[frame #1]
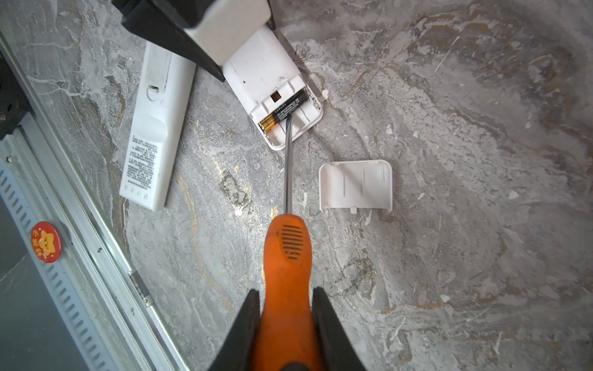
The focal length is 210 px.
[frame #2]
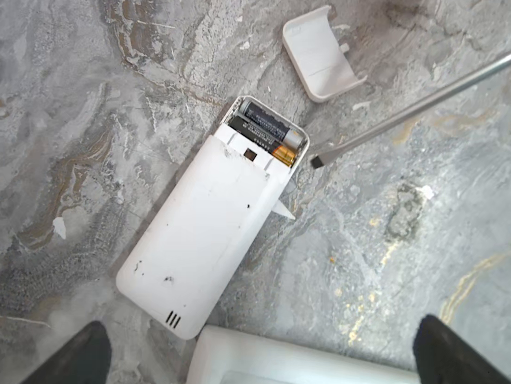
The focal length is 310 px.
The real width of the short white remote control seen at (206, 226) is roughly 5.2 centimetres.
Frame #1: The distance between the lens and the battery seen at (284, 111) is 17.1 centimetres.
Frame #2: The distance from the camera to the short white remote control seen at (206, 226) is 17.3 centimetres.
